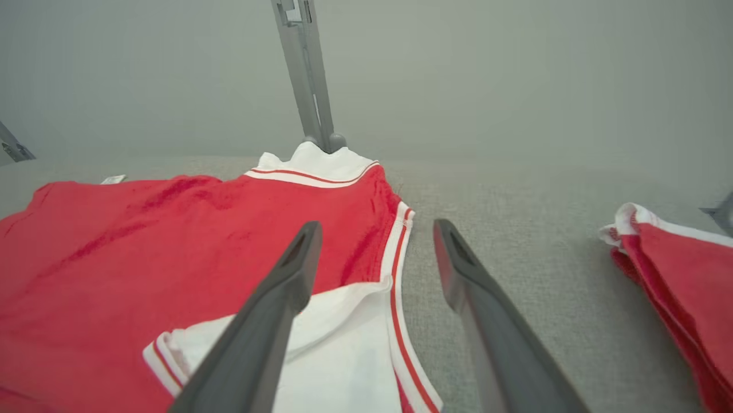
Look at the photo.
**Question:** Who's closer to the camera, pixel column 657, row 45 or pixel column 397, row 211?
**Answer:** Pixel column 397, row 211.

**Question:** Which is the far one, pixel column 124, row 398 or pixel column 154, row 162?
**Answer:** Pixel column 154, row 162.

**Question:** Compare pixel column 410, row 136 with pixel column 524, row 65: which one is closer to the camera?
**Answer:** Pixel column 524, row 65.

**Question:** the depth at pixel column 492, row 88?
**Answer:** 54.1 cm.

